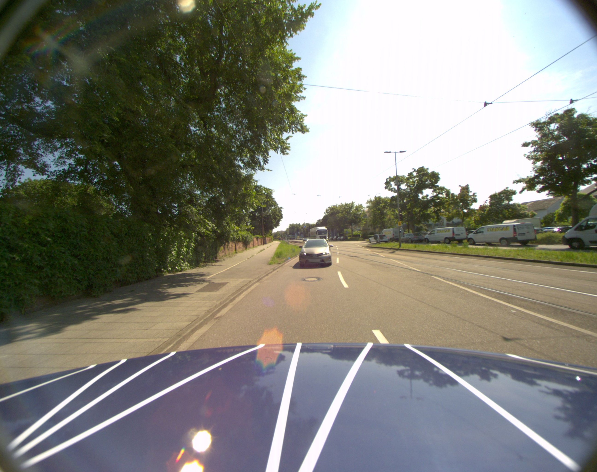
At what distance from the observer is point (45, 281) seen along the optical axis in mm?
4648

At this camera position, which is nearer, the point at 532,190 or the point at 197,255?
the point at 197,255

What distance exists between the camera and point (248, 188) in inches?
326

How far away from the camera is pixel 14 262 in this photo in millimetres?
4124

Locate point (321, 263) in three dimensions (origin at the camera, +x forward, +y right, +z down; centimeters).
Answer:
(1276, 133, 154)

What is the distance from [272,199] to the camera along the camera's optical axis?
5894cm

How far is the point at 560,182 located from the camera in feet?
49.8

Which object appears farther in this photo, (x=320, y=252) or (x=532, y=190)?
(x=532, y=190)

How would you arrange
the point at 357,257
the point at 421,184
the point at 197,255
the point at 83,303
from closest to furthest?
the point at 83,303
the point at 197,255
the point at 357,257
the point at 421,184

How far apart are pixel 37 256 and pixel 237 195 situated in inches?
249

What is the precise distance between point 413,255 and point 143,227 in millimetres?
16130

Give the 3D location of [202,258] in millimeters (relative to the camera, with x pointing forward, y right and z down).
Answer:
(12906, -5980, 1215)

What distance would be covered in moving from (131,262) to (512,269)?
14230mm

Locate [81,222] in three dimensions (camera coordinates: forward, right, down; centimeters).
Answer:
(560, -582, -42)

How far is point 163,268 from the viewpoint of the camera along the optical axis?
28.7 ft

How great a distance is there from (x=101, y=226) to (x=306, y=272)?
744 cm

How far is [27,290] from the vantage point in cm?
431

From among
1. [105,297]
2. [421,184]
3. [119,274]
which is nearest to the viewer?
[105,297]

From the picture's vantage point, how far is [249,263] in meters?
13.9

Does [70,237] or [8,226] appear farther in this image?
[70,237]

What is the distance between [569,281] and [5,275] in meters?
13.8

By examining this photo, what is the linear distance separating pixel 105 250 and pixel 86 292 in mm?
1241

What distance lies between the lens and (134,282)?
7.28 metres
